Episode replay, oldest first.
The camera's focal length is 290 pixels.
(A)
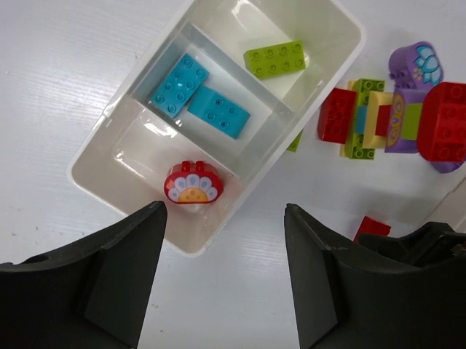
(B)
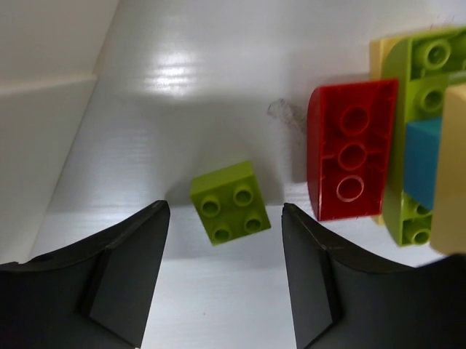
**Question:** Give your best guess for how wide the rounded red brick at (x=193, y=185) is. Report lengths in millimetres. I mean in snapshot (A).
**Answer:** I'd put it at 65 mm.

